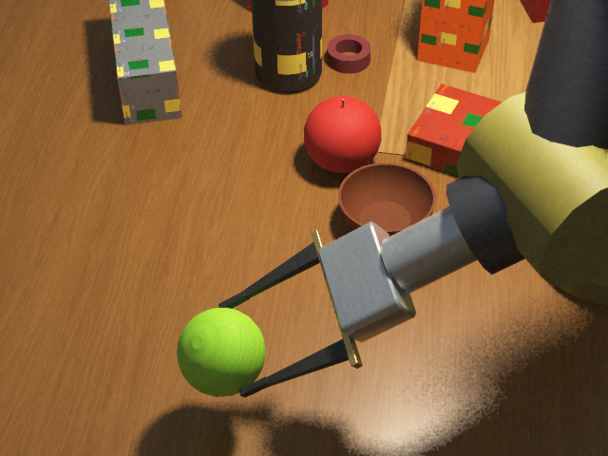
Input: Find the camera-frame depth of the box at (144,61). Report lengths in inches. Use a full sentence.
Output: In camera coordinates, the box at (144,61) has a depth of 47.2 inches.
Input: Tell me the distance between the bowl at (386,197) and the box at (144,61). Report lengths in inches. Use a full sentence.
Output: As the crow flies, the bowl at (386,197) to the box at (144,61) is 12.2 inches.
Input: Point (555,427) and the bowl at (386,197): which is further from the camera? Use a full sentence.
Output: In this photo, of point (555,427) and the bowl at (386,197), the more distant one is the bowl at (386,197).
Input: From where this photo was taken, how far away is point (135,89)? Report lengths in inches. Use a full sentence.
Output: Relative to the camera, point (135,89) sits at a depth of 47.1 inches.
